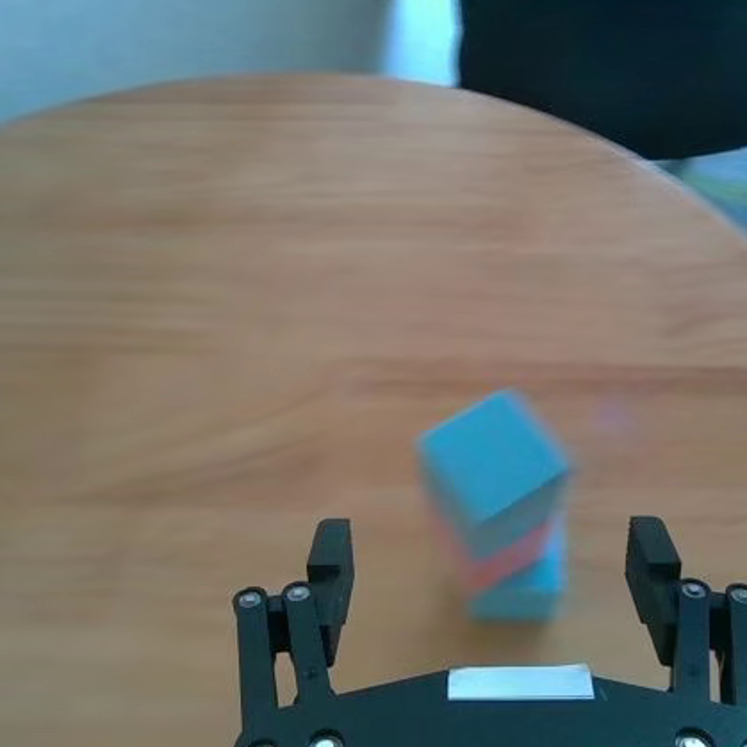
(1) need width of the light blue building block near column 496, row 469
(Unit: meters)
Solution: 0.037 meters or so.
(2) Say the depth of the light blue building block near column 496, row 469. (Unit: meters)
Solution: About 0.187 meters from the camera.
